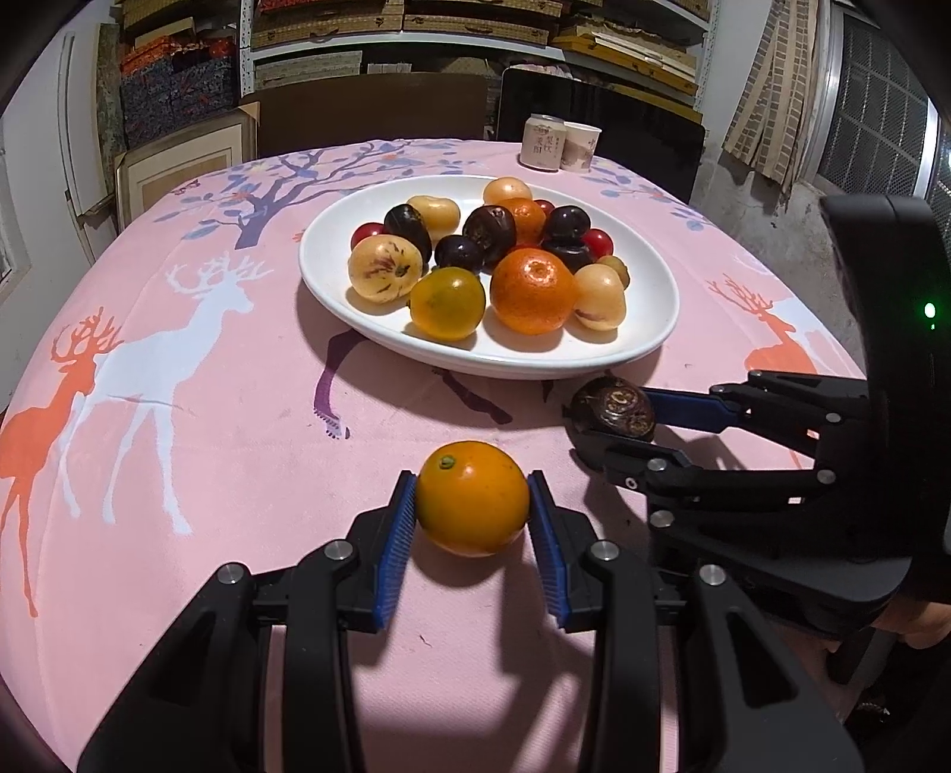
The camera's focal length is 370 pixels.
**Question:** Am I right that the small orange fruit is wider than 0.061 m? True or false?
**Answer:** false

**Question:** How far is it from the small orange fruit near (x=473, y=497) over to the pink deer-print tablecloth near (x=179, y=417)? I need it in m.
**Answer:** approx. 0.159 m

